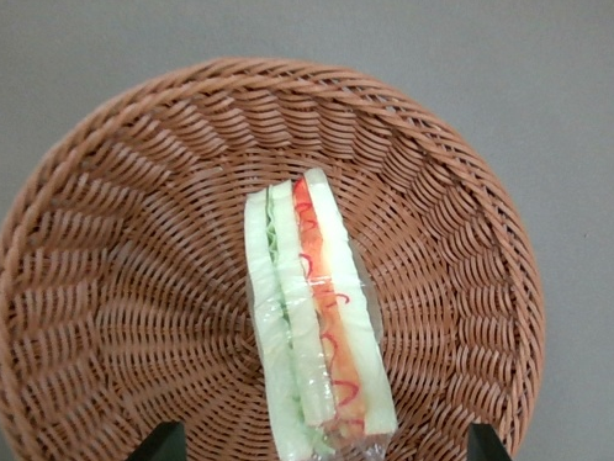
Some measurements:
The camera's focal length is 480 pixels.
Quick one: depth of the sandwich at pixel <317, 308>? 20.7 cm
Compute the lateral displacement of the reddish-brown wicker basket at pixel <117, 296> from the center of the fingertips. 13.5 cm to the left
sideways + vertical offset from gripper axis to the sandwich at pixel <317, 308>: 0.8 cm to the left / 3.1 cm up
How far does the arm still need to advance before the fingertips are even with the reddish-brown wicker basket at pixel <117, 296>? 12.7 cm
